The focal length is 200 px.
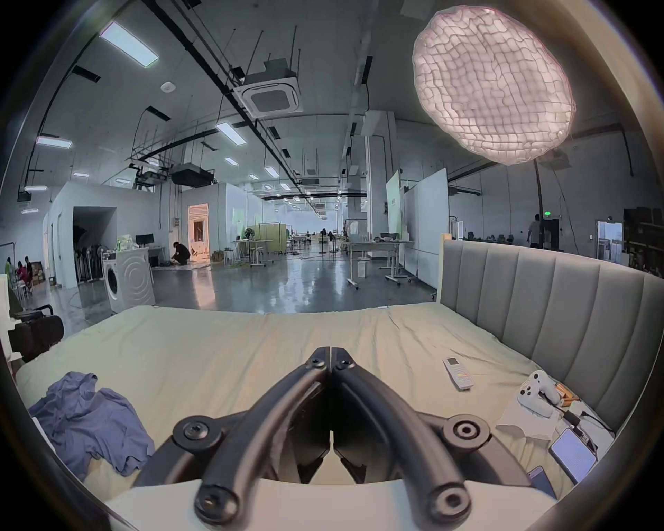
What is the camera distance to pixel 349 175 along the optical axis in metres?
7.099

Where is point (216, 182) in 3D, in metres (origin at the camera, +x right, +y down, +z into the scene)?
(-4.514, -3.263, 6.362)

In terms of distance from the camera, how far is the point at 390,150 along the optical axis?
5472 millimetres

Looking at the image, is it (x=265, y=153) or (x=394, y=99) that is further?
(x=265, y=153)

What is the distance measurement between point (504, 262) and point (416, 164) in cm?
771.7

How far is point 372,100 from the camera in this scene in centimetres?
444.6

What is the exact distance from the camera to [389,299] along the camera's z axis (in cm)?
255.3

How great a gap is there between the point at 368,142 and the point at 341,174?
2066mm

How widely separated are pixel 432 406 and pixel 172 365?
76.5cm

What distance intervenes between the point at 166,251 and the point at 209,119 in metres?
4.760

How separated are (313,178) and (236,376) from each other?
785.2cm

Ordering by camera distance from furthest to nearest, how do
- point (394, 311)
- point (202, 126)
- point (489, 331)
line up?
point (202, 126) > point (394, 311) > point (489, 331)

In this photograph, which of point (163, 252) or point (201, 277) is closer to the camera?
point (201, 277)

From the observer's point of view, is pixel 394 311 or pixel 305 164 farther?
pixel 305 164

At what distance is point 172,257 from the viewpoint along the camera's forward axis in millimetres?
5624

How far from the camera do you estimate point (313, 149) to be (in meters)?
6.899

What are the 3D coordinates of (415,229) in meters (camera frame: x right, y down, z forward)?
(1.580, -0.683, 3.479)

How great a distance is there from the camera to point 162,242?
5476mm

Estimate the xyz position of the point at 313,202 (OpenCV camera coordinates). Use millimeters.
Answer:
(-712, -2380, 7082)

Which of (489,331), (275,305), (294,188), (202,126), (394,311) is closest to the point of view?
(489,331)

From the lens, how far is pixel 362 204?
274.89 inches

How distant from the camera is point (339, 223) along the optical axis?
23.394 feet

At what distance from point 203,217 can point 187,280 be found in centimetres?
363.1
